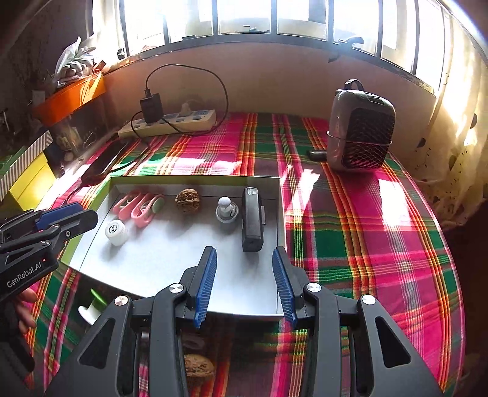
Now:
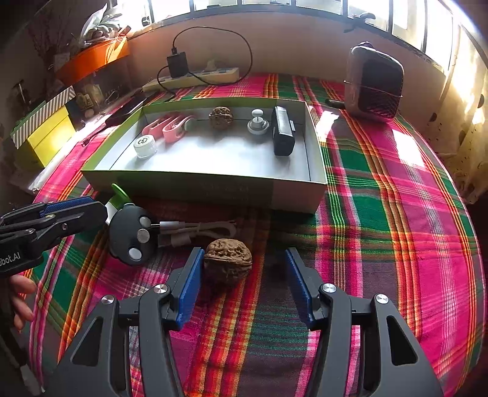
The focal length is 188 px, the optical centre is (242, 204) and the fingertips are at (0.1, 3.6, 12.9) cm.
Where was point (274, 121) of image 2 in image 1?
[243, 207]
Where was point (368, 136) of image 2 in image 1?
[350, 202]
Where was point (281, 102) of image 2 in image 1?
[253, 178]
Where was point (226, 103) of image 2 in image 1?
[194, 181]
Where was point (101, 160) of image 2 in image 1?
[75, 252]
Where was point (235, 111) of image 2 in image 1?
[203, 189]
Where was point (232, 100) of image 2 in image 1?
[200, 177]
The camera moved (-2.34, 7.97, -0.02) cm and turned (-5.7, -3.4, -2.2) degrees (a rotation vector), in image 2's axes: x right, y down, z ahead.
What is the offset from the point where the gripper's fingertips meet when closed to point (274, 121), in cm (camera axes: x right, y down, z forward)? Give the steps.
Same point in image 1: (243, 207)
Lens distortion: too large to triangulate
Depth by eye ≈ 19.5 cm
Right of the camera ≈ 3.5 cm
Down from the camera ≈ -9.4 cm
From the fingertips = (right, down, depth) − fingertips = (3.5, -9.4, 19.5) − (0.1, 3.6, 12.9) = (3.4, -13.0, 6.6) cm
Would the fingertips close on that exact spot? no
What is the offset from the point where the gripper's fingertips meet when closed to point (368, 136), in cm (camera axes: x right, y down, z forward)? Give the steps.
Same point in image 1: (350, 202)
Lens distortion: too large to triangulate
Depth by eye ≈ 21.8 cm
Right of the camera ≈ 18.6 cm
Down from the camera ≈ -10.0 cm
From the fingertips = (right, down, depth) − fingertips = (18.6, -10.0, 21.8) − (0.1, 3.6, 12.9) = (18.5, -13.6, 8.9) cm
Would the fingertips close on that exact spot? no
